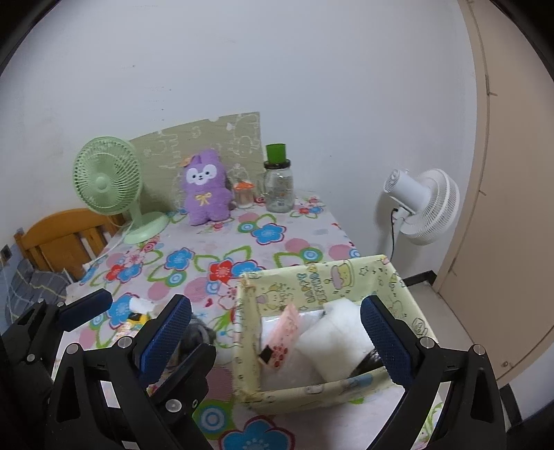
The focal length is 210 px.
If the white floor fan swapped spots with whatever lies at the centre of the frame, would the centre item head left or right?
Right
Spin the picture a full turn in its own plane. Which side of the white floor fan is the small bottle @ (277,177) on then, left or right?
Left
